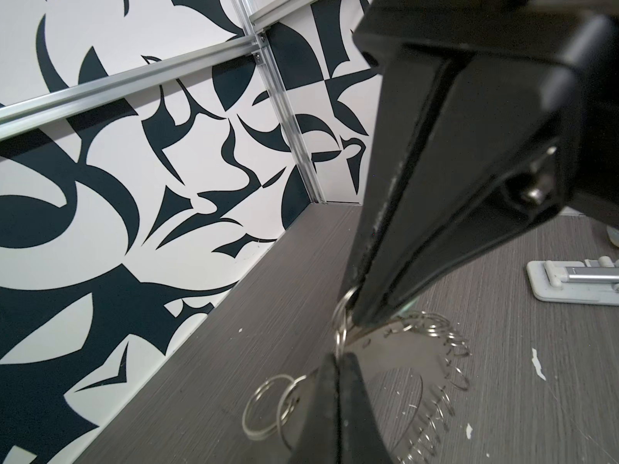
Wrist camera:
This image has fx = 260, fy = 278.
Q1. Relative to the camera, is the spot at pixel <432, 83> farther off than the spot at pixel <452, 405>? True or false?
A1. false

Q2. Taking 200 mm as the threshold, is the spot at pixel <80, 80> beyond it from the camera? True or false?
A2. true

Q3. Report the point-to-point distance between the spot at pixel <172, 329> and the spot at pixel <452, 405>. (in mm) No need to be exact. Number only.
A3. 522

Q4. how much further is the spot at pixel <227, 320> than the spot at pixel <615, 207> from the cam
(in mm) No need to be exact. Number only.
A4. 486

Q5. Please determine how far apart the spot at pixel <80, 80> and the spot at pixel <615, 207> are. (in mm) No need to be exact. Number only.
A5. 612

